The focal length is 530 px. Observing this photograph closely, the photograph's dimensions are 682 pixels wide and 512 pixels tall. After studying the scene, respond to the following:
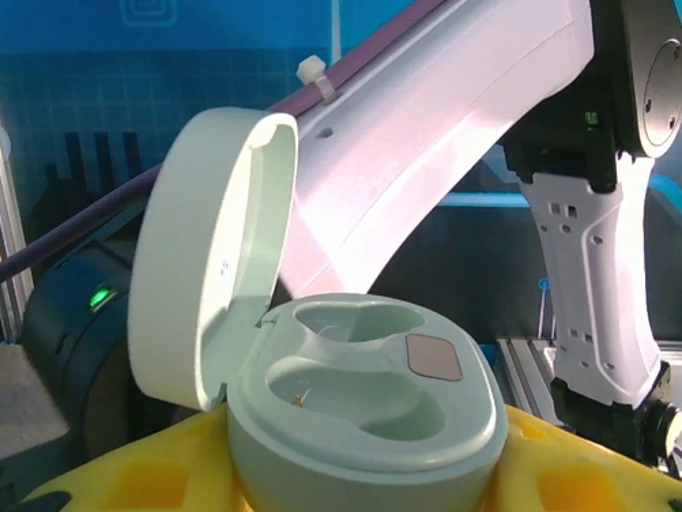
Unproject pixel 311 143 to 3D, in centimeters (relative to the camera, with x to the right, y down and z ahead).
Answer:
(-1.0, -3.6, 17.0)

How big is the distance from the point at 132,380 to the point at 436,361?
7.9 cm

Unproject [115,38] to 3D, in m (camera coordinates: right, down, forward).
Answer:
(-0.300, -0.289, 0.704)

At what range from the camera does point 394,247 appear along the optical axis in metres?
0.186

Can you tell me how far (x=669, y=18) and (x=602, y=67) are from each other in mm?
43

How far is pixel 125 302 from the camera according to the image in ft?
0.446

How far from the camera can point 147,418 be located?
0.132m

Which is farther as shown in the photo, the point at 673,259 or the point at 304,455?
the point at 673,259

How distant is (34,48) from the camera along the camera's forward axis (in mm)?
718

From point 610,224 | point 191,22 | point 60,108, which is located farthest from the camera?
point 60,108

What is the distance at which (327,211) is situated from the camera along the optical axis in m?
0.161

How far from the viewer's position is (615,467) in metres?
0.067

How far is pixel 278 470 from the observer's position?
63 millimetres

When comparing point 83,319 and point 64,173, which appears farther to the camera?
point 64,173

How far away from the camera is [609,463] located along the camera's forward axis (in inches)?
2.68

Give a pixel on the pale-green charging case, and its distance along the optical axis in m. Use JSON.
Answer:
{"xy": [365, 444], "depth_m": 0.061}

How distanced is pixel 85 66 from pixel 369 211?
69.4 centimetres

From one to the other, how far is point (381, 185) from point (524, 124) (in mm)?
152
